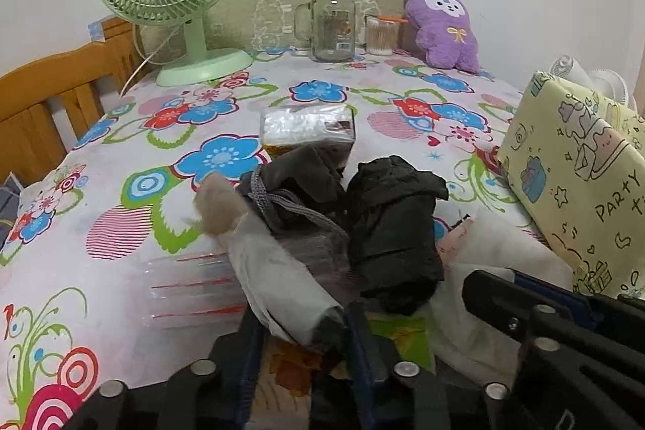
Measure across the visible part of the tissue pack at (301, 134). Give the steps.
Actual size ≈ 5.0 cm
Opposite edges: (260, 133), (355, 136)
Size in the image = √((355 - 260)² + (136 - 133)²) = 95 px
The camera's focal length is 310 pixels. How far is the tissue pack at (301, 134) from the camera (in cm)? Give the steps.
Distance = focal length · actual size / size in the image = 310 · 5.0 / 95 = 16.3 cm
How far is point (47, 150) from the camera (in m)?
0.591
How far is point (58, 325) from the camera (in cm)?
13.9
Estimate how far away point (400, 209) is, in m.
0.143
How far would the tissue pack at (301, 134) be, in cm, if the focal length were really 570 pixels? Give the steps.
Distance = focal length · actual size / size in the image = 570 · 5.0 / 95 = 30.0 cm
